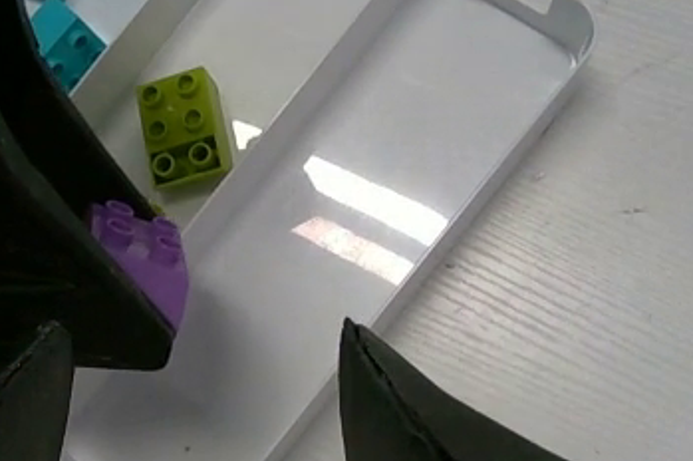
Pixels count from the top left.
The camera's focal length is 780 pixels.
Say the depth of the tray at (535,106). (Unit: m)
0.31 metres
Camera view: the lime lego left or right of the gripper?
left
Which side of the fingers is the tray on, and how far over in m?
right 0.12 metres
How far does the hand have to reach forward to get level with the lime lego in m?
0.17 metres
